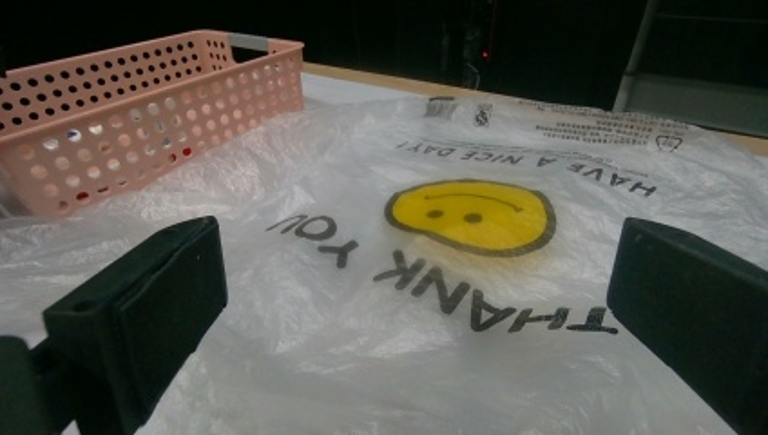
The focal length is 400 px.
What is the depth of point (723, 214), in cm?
24.6
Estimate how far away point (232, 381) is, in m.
0.190
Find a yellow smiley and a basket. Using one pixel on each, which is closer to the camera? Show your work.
Yellow smiley: at (489, 218), depth ≈ 25.9 cm
Basket: at (116, 113), depth ≈ 29.9 cm
Compare the depths: 25.9 < 29.9
Closer to the camera: yellow smiley
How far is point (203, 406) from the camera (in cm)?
18.0
